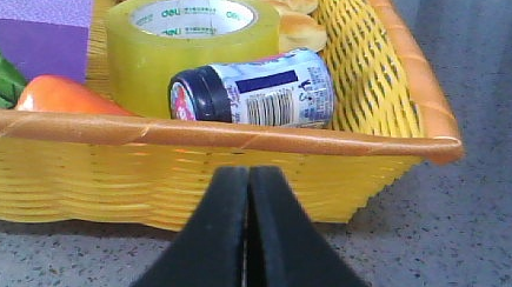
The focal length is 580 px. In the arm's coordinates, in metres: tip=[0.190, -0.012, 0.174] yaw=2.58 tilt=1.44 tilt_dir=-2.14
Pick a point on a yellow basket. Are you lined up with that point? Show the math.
Yellow basket: at (392, 82)
Where the gripper would land if lowered vertically: below the picture
Offset right in the picture ≈ 0.073 m
Offset up in the picture ≈ 0.171 m
Picture right, in the arm's axes = (cos(yaw), sin(yaw)) = (cos(2.58), sin(2.58)) = (-0.846, 0.533)
Picture up, in the arm's axes = (-sin(yaw), cos(yaw)) = (-0.533, -0.846)
Move = offset right × picture right + offset up × picture up = 0.073 × (-0.846, 0.533) + 0.171 × (-0.533, -0.846) = (-0.153, -0.106) m
Target = tip + move = (0.190, -0.012) + (-0.153, -0.106) = (0.037, -0.118) m
Length of the move = √((-0.153)² + (-0.106)²) = 0.186 m
Lined up (within 0.02 m)? 0.186 ≥ 0.02, so no
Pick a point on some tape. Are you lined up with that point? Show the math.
Tape: at (193, 48)
Where the gripper would land if lowered vertically: below the picture
Offset right in the picture ≈ -0.032 m
Offset up in the picture ≈ 0.204 m
Picture right, in the arm's axes = (cos(yaw), sin(yaw)) = (cos(2.58), sin(2.58)) = (-0.846, 0.533)
Picture up, in the arm's axes = (-sin(yaw), cos(yaw)) = (-0.533, -0.846)
Move = offset right × picture right + offset up × picture up = -0.032 × (-0.846, 0.533) + 0.204 × (-0.533, -0.846) = (-0.082, -0.190) m
Target = tip + move = (0.190, -0.012) + (-0.082, -0.190) = (0.108, -0.202) m
Length of the move = √((-0.082)² + (-0.190)²) = 0.207 m
Lined up (within 0.02 m)? 0.207 ≥ 0.02, so no
